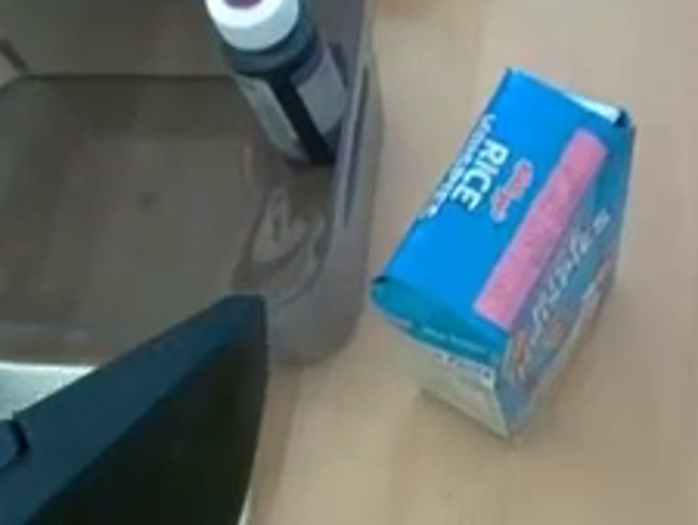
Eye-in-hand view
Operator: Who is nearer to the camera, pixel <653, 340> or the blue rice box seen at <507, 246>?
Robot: blue rice box seen at <507, 246>
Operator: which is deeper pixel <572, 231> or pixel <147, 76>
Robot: pixel <147, 76>
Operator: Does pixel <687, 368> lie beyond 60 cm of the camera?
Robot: No
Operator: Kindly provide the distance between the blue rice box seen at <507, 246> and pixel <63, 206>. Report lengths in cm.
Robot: 23.7
